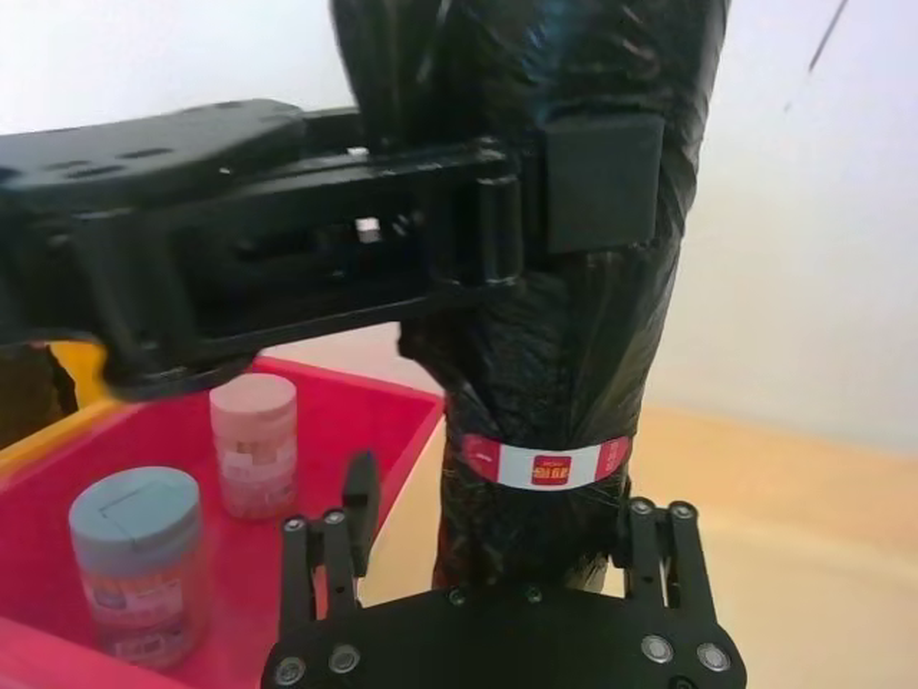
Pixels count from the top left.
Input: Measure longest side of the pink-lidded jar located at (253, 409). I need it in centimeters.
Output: 9.0 cm
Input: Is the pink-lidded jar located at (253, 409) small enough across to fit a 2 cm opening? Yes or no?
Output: No
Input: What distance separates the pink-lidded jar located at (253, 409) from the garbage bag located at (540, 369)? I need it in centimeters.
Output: 25.8 cm
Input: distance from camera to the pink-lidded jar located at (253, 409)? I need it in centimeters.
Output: 32.3 cm
